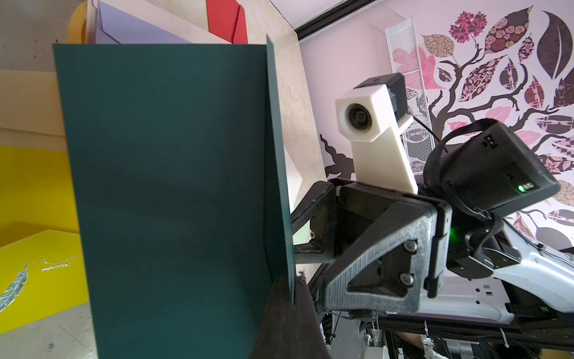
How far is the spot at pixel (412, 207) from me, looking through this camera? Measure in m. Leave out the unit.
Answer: 0.132
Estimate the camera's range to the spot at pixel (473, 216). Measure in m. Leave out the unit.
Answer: 0.197
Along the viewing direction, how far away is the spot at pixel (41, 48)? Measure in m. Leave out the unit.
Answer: 0.167
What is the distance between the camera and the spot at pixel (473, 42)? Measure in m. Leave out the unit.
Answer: 0.625
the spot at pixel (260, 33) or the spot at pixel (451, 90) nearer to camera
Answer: spot at pixel (260, 33)
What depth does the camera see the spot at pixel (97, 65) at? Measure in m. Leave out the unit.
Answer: 0.088
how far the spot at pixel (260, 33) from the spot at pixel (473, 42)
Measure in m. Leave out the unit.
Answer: 0.629
